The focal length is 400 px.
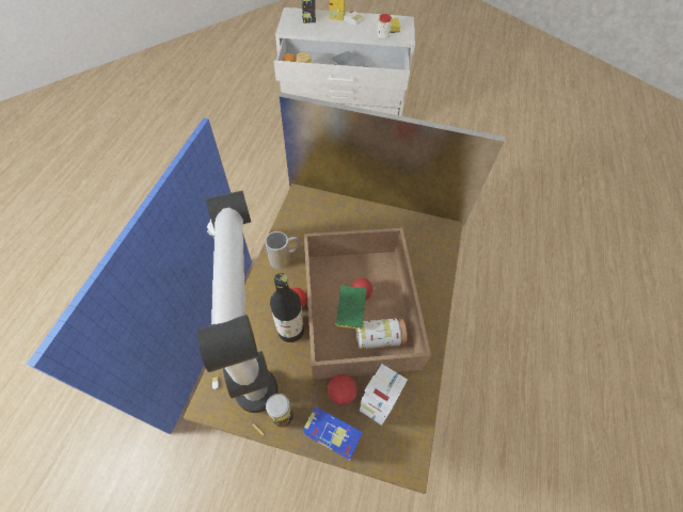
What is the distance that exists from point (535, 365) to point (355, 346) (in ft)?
3.748

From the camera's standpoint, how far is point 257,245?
2.154m

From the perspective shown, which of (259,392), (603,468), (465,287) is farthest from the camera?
(465,287)

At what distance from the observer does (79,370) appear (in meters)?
1.015

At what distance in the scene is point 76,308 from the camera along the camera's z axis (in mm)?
953

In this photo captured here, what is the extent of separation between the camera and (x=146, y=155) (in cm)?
250.0

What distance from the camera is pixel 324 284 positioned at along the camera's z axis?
4.041 feet

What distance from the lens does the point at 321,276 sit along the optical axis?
1.246m

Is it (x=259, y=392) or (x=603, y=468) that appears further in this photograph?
(x=603, y=468)

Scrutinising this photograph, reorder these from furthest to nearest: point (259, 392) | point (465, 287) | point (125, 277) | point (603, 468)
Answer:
point (465, 287)
point (603, 468)
point (125, 277)
point (259, 392)

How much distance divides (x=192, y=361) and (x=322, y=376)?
849 millimetres

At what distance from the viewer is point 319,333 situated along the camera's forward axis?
114.4cm

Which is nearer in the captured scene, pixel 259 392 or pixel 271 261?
pixel 259 392

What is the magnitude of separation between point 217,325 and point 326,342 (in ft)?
1.504

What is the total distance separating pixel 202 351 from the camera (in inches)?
27.42

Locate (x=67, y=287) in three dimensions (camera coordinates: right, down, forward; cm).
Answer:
(-136.6, 15.7, 198.5)

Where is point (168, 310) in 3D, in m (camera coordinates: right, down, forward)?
(-0.599, 0.190, 1.374)

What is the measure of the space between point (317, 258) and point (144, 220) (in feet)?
1.695

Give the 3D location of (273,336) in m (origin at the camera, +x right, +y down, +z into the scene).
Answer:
(-0.194, 0.231, 1.138)

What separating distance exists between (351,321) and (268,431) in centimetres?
34.5

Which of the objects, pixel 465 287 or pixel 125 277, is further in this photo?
pixel 465 287

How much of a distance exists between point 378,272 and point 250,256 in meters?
0.984

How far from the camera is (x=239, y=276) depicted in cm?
82.6
